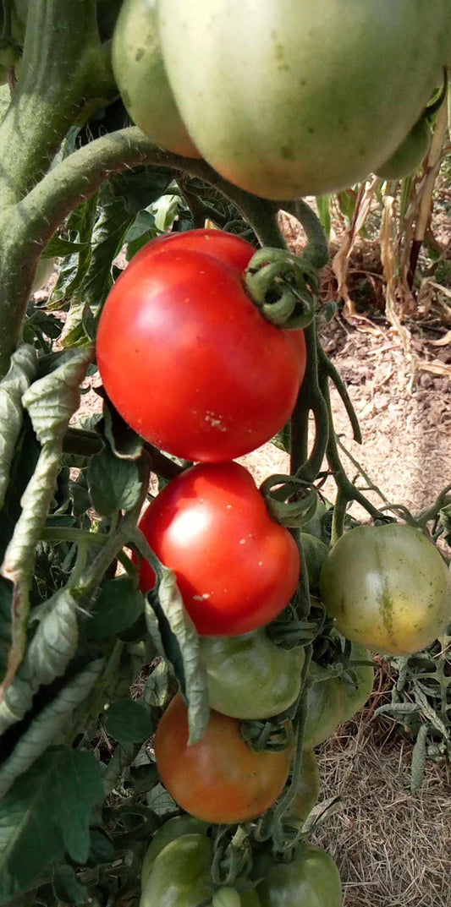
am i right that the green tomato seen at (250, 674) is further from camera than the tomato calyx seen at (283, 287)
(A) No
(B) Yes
B

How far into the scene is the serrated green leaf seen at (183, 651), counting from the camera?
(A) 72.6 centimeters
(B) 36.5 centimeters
B

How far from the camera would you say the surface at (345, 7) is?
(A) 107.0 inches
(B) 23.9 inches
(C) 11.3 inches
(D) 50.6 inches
C

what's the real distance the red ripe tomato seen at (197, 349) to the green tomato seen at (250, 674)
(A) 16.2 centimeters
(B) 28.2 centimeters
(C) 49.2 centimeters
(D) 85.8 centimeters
A

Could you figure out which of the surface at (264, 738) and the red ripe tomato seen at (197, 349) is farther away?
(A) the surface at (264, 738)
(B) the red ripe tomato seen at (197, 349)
A

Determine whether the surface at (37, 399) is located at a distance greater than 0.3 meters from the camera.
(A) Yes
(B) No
A

